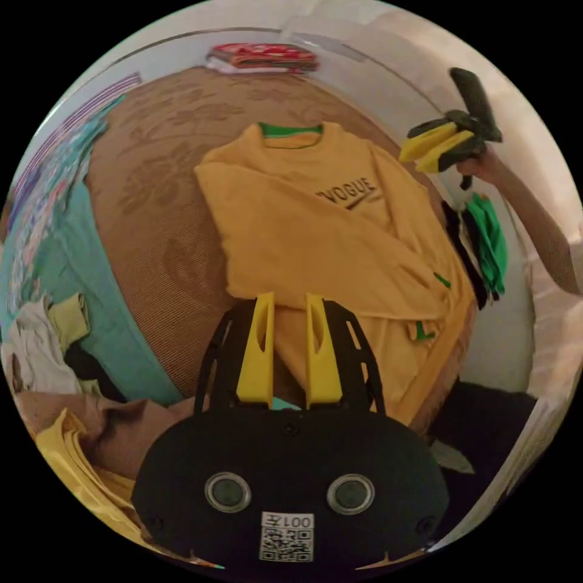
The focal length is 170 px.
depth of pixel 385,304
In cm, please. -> 26.2 cm
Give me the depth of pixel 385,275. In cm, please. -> 27.4 cm
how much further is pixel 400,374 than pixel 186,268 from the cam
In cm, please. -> 5.0 cm
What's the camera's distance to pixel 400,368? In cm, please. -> 25.4 cm
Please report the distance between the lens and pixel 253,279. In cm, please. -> 21.5 cm
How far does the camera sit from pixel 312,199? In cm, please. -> 26.2 cm
